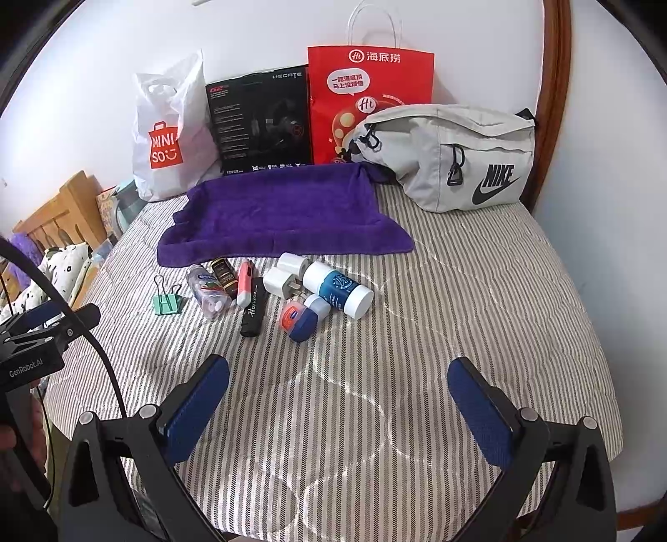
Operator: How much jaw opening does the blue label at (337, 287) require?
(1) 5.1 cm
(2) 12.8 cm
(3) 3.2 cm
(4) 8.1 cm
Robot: (3) 3.2 cm
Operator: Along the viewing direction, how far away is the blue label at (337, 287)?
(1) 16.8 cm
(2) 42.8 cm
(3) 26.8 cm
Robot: (3) 26.8 cm
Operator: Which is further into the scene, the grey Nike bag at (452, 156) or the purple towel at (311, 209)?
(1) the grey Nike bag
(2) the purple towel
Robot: (2) the purple towel
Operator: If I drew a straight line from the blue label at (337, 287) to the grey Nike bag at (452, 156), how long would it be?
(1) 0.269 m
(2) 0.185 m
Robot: (1) 0.269 m
